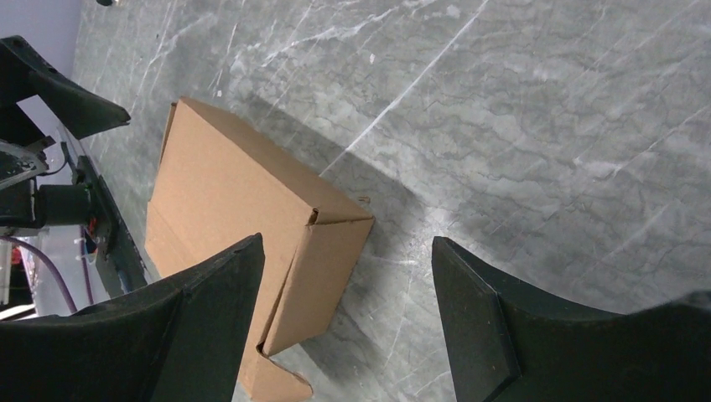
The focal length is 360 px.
<question>Distance of the box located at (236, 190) from the gripper fingertips?
a: 107 mm
b: 68 mm
c: 43 mm
d: 27 mm</question>
<answer>a</answer>
